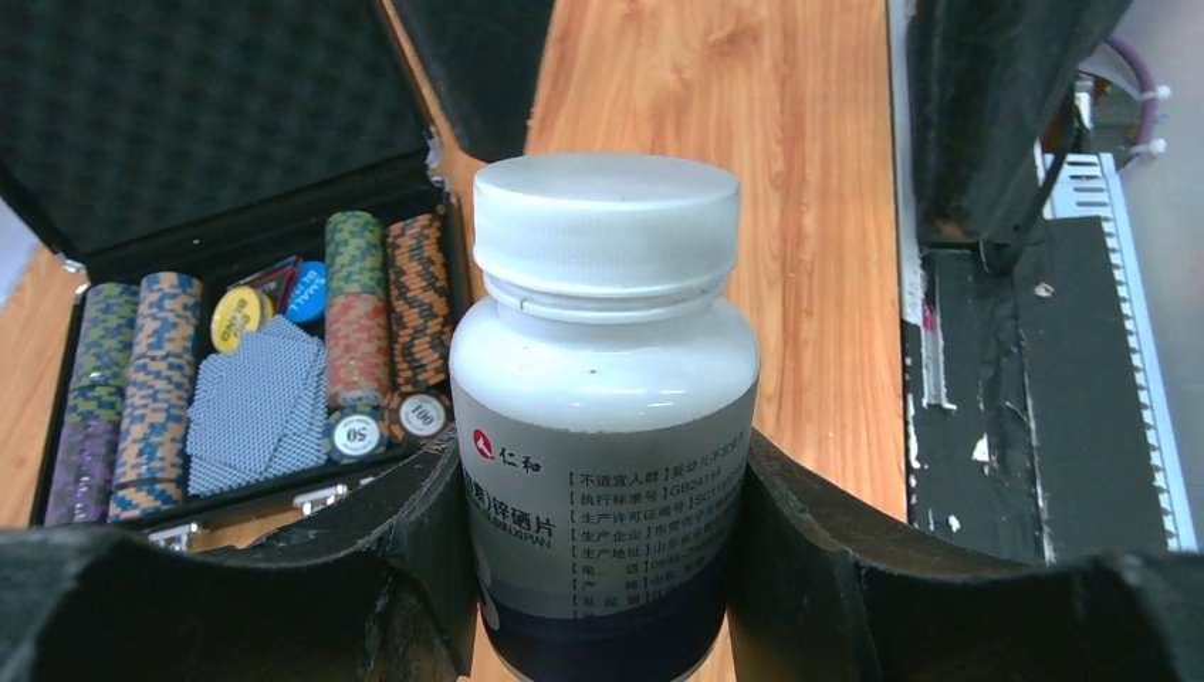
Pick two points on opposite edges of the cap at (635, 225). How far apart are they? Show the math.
True size ≈ 3.5 cm
Opposite edges: (476, 222), (736, 227)
Apparent size = √((736 - 476)² + (227 - 222)²) = 260 px
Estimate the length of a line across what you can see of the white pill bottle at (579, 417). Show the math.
True size ≈ 4.4 cm
Opposite edges: (456, 417), (751, 417)
Apparent size = 751 - 456 = 295 px
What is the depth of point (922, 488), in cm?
33.1
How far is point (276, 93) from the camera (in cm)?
40.8
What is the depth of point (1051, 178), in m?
0.380
